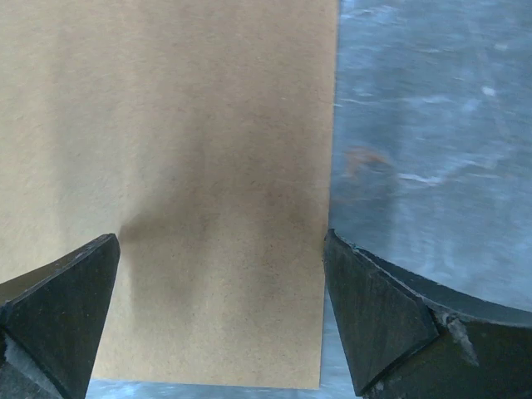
Input: Tell me the gap between the fingertips and the brown board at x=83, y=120. In cm, please. Round it.
Output: 8 cm.
